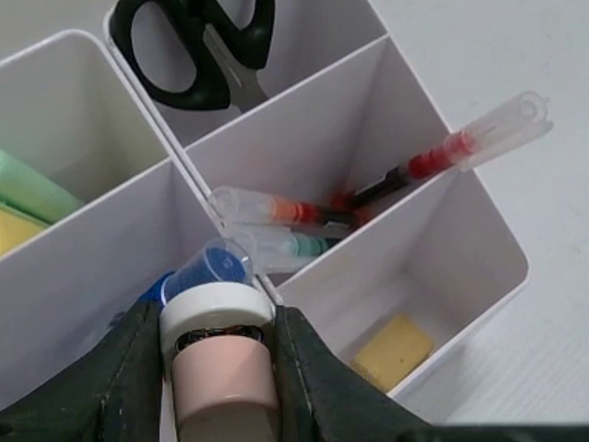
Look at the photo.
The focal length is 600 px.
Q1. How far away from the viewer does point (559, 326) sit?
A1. 11.8 inches.

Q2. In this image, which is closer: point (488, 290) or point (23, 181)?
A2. Point (23, 181).

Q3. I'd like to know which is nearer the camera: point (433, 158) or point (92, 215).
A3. Point (92, 215).

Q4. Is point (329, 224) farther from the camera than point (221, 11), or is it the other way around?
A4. Point (329, 224).

